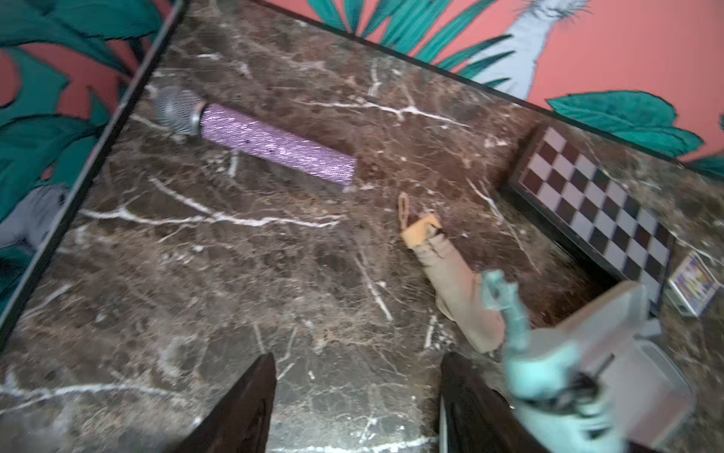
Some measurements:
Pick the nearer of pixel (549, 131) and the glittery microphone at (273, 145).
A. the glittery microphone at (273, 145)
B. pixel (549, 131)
A.
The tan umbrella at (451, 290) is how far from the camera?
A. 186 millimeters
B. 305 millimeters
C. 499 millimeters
B.
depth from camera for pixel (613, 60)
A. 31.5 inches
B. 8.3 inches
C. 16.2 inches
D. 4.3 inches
C.
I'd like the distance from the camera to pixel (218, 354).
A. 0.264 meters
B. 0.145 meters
A.
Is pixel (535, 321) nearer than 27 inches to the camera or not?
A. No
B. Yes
B.
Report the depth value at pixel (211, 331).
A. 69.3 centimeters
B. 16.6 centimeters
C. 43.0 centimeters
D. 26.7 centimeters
D.
